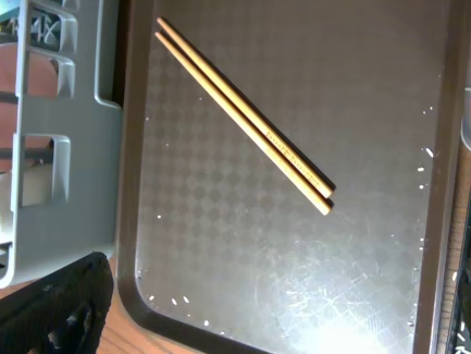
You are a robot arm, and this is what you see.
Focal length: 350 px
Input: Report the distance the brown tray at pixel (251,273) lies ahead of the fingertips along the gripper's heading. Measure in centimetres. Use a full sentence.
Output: Looking down the gripper's axis, the fingertips are behind the brown tray at pixel (251,273) by 16.8 centimetres.
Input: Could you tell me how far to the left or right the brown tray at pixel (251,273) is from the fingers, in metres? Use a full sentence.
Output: With respect to the gripper tips, the lateral displacement of the brown tray at pixel (251,273) is 0.026 metres left.
